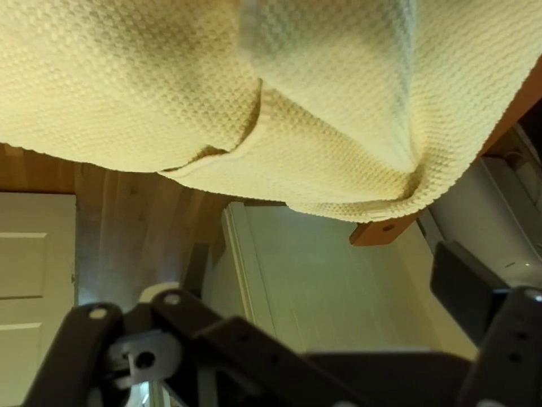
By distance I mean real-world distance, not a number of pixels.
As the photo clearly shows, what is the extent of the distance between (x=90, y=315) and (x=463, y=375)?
0.087 m

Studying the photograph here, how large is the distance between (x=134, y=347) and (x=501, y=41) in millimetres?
227

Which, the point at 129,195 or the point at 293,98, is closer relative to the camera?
the point at 293,98

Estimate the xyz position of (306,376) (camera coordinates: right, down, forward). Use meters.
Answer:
(0.006, 0.032, 0.077)

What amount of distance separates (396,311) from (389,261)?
0.297 m

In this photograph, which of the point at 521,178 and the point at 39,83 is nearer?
the point at 39,83

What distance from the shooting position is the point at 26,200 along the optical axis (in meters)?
1.668

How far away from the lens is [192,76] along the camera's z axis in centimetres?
19.9

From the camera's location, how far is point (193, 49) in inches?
7.55

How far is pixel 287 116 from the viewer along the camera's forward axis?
22.6 cm

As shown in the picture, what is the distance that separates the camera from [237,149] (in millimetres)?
235

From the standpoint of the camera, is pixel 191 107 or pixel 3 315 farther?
pixel 3 315

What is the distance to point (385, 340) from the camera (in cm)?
205.3

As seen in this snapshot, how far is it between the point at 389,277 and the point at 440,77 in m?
2.175

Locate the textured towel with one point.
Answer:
[97,96]

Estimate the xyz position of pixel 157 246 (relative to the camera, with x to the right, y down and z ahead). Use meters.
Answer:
(-0.644, 0.244, 2.306)

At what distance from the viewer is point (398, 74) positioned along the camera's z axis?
8.28 inches

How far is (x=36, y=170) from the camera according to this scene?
62.24 inches
